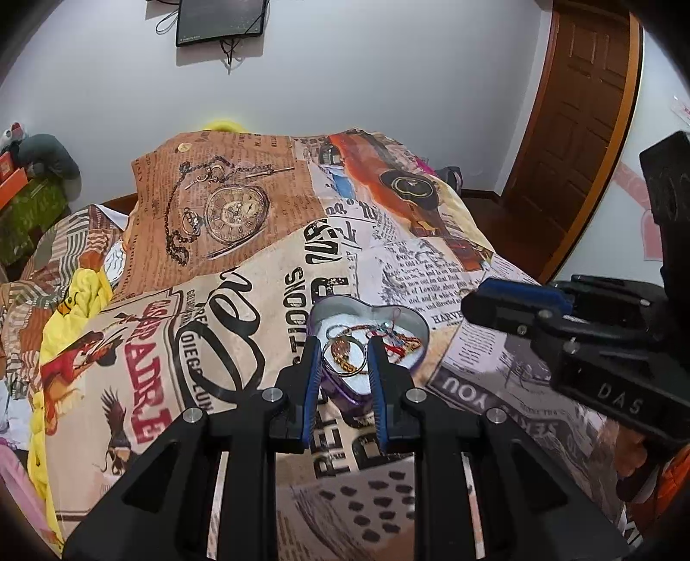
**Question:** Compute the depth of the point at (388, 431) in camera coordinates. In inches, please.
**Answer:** 3 in

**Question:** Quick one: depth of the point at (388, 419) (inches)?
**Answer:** 3 in

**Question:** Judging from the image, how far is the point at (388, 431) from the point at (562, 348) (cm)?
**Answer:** 7 cm

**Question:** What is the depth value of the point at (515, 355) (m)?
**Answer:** 0.22 m

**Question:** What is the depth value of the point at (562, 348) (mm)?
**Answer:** 69 mm

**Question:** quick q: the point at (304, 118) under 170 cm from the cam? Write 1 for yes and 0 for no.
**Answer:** 1

